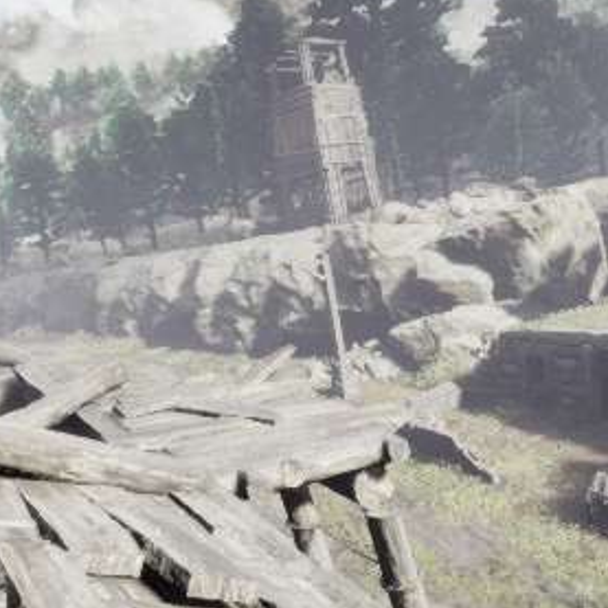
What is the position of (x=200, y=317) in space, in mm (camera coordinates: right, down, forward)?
(-4808, 517, 31949)

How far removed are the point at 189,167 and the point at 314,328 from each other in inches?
1340

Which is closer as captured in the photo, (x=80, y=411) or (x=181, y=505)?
(x=181, y=505)

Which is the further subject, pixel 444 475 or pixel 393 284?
pixel 393 284

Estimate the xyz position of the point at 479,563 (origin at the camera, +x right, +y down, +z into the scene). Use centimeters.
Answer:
(328, 487, 1397)

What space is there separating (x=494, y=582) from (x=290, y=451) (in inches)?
286

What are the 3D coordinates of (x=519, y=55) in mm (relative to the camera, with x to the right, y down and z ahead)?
(13461, -15807, 44453)

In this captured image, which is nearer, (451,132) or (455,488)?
(455,488)

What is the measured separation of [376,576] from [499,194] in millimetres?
19574

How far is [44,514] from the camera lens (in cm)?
478

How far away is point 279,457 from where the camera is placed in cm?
778

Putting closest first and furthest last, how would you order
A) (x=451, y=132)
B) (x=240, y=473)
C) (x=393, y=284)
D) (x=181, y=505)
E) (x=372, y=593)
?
(x=181, y=505) < (x=240, y=473) < (x=372, y=593) < (x=393, y=284) < (x=451, y=132)

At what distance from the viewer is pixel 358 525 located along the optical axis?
1566cm

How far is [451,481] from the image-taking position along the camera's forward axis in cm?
1705

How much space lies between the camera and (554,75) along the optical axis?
4274 centimetres

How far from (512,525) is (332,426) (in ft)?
26.8

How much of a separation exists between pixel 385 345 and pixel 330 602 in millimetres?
22076

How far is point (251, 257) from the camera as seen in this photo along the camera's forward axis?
32.0 m

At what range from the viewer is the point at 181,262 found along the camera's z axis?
125ft

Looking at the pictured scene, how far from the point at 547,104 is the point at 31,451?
42.7 m

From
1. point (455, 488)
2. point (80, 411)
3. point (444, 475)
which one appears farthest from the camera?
point (444, 475)

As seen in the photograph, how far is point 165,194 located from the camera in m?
53.2

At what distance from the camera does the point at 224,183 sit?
44236mm
